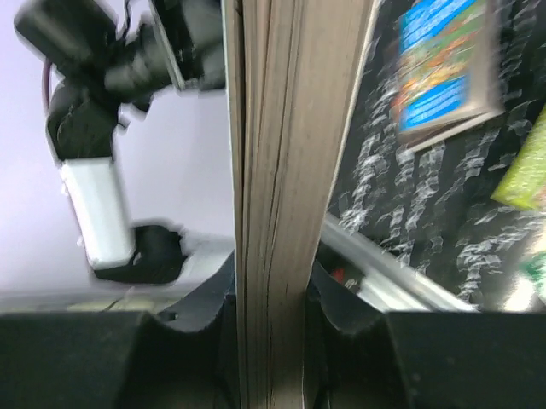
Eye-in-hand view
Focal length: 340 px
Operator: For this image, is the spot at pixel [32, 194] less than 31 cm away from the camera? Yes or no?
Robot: No.
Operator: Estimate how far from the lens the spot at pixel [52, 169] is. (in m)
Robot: Around 0.72 m.
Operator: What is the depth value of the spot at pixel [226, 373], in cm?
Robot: Around 8 cm.
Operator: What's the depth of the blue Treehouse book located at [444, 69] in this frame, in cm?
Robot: Around 48 cm.
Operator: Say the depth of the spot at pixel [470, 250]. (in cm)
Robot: Around 48 cm.
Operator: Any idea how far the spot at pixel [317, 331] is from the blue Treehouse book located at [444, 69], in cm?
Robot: Around 52 cm.
